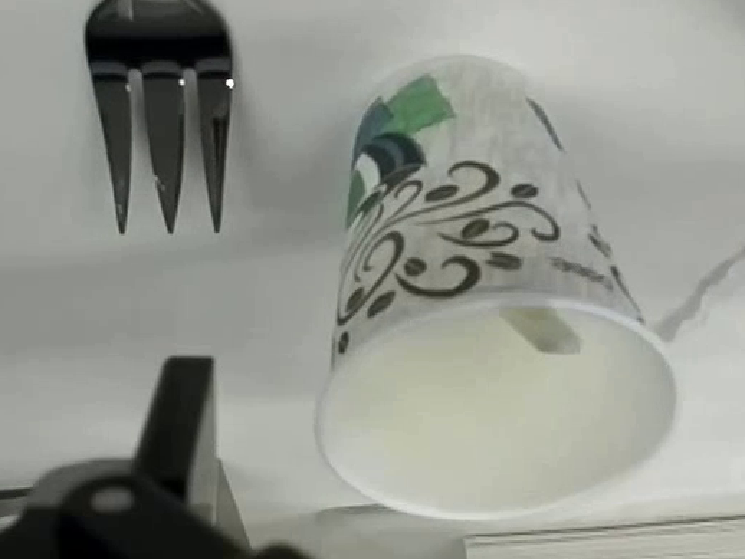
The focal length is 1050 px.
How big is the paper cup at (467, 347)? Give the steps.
Actual size ≈ 12.1 cm
Edge pixels: (359, 127), (546, 508)
Size in pixels = √((546 - 359)² + (508 - 127)²) = 424 px
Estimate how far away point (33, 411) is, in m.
0.442
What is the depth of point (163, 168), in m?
0.329
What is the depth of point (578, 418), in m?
0.273
